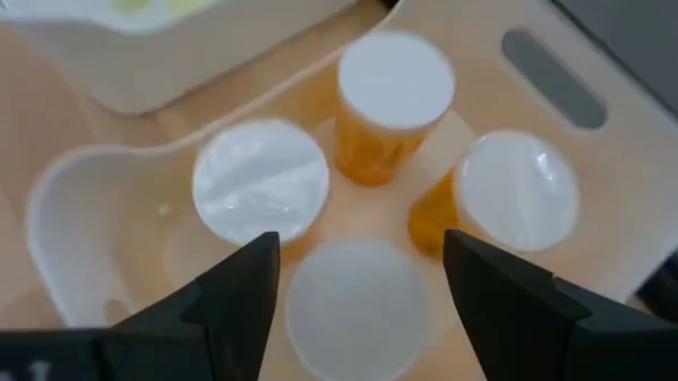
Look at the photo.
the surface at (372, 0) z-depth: 21.8 cm
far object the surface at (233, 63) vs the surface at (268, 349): The surface at (233, 63)
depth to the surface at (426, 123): 12.5 cm
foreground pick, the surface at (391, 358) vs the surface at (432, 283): The surface at (391, 358)
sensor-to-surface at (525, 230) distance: 11.5 cm
